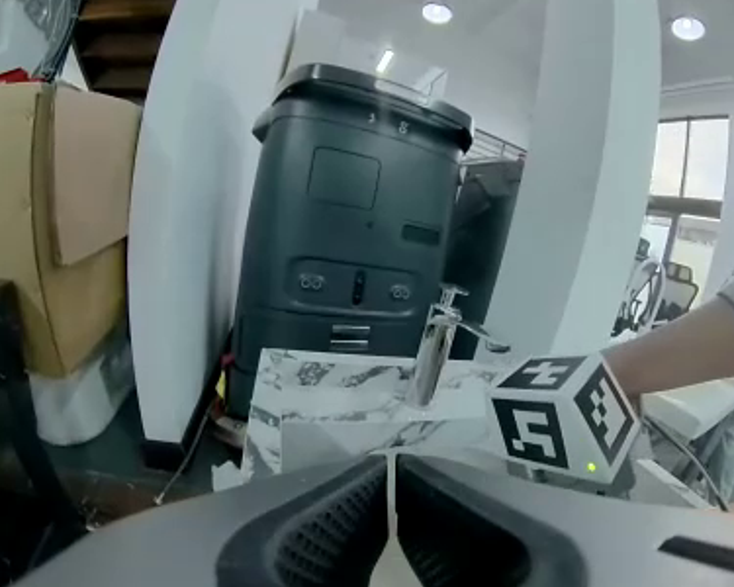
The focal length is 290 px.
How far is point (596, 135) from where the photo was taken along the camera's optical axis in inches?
18.87

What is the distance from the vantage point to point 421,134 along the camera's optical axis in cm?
70.7

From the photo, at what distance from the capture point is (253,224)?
0.72 meters

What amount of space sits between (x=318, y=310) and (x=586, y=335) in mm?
647

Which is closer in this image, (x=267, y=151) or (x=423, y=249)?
(x=267, y=151)

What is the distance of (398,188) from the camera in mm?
722

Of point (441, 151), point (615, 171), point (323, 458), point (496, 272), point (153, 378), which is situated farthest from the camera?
point (496, 272)

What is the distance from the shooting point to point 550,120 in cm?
61.0

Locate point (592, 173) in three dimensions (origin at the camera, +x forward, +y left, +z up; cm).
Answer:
(49.1, -45.6, 25.7)

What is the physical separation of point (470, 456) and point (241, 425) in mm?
665

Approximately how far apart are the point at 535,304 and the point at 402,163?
471mm

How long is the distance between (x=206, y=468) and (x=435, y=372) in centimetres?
74.2

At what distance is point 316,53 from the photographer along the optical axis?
59.51 inches

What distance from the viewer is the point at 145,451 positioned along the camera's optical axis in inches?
25.41

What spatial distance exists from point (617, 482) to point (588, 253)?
0.51 m

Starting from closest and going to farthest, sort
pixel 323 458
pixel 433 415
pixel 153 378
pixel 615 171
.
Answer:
1. pixel 323 458
2. pixel 433 415
3. pixel 615 171
4. pixel 153 378

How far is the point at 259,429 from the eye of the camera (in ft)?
0.81

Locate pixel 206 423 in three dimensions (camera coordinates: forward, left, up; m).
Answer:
(0.805, 0.495, -0.389)

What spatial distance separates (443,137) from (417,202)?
196mm

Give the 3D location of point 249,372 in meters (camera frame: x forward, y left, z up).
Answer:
(0.763, 0.320, -0.211)

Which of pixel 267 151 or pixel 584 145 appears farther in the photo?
pixel 267 151

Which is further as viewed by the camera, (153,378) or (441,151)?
(441,151)

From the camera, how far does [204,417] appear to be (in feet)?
2.64
